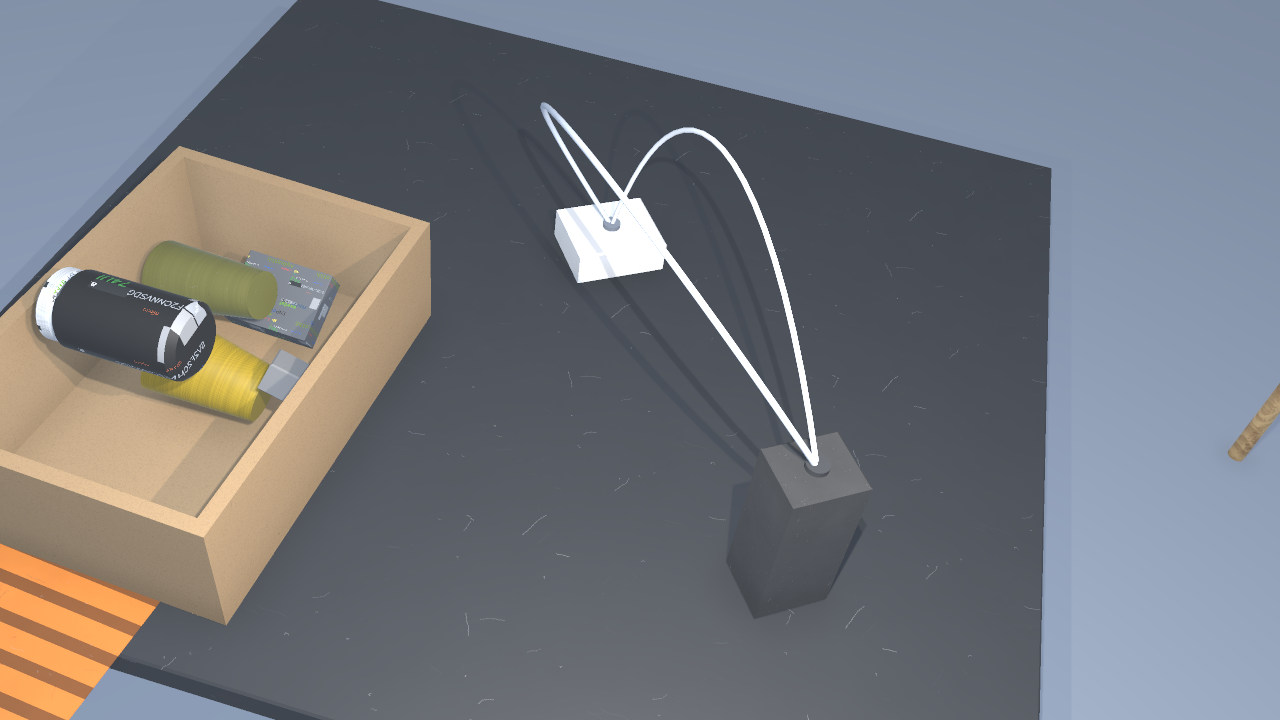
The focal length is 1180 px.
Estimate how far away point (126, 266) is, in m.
1.08
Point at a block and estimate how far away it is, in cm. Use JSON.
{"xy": [282, 375], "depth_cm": 99.4}
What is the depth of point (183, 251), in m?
1.10
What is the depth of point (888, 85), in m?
2.75
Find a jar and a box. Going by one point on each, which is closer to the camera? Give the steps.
Jar: at (126, 322), depth ~ 93.5 cm
Box: at (293, 301), depth ~ 111.5 cm
Depths: 93.5 < 111.5
Closer to the camera: jar
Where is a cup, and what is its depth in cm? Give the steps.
Pixel: (211, 280)
Opposite edges: (146, 261), (274, 303)
Apparent span = sqrt((274 - 146)**2 + (303 - 261)**2) = 135 px
True span ~ 12.2 cm
Distance from the camera = focal length * true span / apparent span = 1180 * 12.2 / 135 = 106.6 cm
